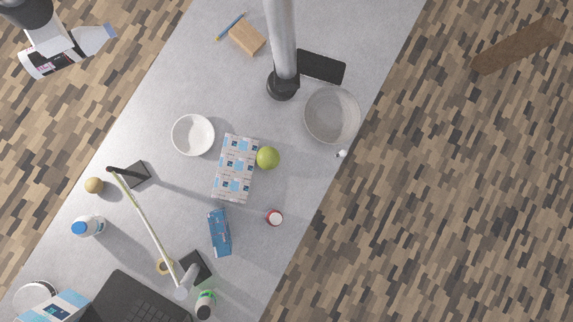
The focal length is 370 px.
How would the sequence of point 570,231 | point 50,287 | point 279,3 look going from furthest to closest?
1. point 570,231
2. point 50,287
3. point 279,3

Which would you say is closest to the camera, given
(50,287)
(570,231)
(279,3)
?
(279,3)

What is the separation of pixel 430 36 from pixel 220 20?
4.188 ft

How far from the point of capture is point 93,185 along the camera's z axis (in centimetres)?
89.6

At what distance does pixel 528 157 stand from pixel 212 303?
178.2cm

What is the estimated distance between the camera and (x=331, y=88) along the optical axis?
1.012 m

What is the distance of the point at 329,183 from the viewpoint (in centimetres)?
101.9

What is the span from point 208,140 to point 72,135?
96.2 centimetres

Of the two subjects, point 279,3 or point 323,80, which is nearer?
point 279,3

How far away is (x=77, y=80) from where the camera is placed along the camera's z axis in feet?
5.347

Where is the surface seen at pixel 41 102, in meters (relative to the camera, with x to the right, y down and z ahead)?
(-1.060, -0.253, 1.601)

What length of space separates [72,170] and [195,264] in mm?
988

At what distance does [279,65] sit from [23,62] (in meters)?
0.485

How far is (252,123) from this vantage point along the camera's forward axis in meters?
1.005

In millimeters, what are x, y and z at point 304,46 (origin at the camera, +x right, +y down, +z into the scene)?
(50, -323, 1045)

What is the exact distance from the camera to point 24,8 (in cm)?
51.9

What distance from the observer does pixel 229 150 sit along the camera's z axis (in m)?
0.953

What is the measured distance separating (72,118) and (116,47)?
1.216ft

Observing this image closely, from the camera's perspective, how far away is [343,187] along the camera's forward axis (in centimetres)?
174.7

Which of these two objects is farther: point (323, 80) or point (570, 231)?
point (570, 231)

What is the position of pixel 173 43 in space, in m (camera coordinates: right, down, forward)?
(-0.304, -0.318, 0.996)

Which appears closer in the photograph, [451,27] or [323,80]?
[323,80]

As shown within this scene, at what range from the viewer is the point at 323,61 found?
1.040m
